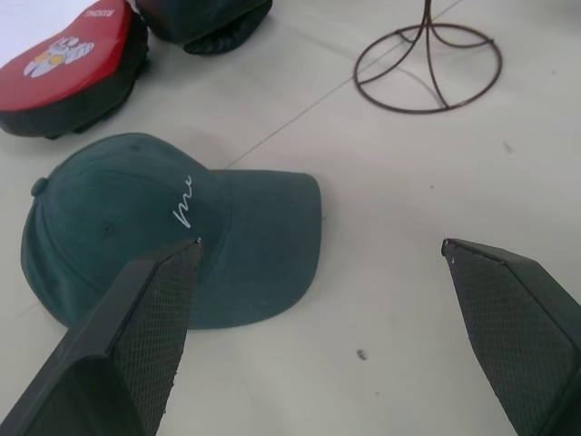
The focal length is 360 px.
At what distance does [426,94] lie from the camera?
1.201 ft

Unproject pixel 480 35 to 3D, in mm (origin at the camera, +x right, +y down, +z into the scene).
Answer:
(210, -205, 392)

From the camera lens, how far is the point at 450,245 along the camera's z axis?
0.100 metres

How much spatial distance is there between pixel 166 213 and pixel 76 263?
0.070 metres

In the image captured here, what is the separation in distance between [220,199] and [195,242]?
18.0 cm

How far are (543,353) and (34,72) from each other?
0.634m

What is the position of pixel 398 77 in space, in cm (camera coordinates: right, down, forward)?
(11.7, -15.6, 38.8)

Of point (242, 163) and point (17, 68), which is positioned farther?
point (17, 68)

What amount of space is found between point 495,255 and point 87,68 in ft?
1.743

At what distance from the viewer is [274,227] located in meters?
0.285

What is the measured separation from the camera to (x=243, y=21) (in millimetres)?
479

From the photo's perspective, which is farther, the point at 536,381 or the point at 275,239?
the point at 275,239

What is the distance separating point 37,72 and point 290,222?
0.454 m

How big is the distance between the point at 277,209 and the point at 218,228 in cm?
5.2

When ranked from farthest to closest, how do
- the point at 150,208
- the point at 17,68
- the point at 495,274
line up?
the point at 17,68, the point at 150,208, the point at 495,274

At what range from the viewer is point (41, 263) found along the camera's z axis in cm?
27.2

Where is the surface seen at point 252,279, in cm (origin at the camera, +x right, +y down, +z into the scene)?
(-2.9, 4.5, 27.2)

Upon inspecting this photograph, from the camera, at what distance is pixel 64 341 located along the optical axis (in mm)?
60

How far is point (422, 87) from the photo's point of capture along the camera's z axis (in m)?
0.372

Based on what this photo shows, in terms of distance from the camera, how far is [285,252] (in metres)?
0.280

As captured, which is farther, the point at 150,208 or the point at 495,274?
the point at 150,208

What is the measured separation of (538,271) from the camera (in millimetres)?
75

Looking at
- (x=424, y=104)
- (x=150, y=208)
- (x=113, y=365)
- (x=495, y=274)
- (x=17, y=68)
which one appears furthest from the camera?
(x=17, y=68)
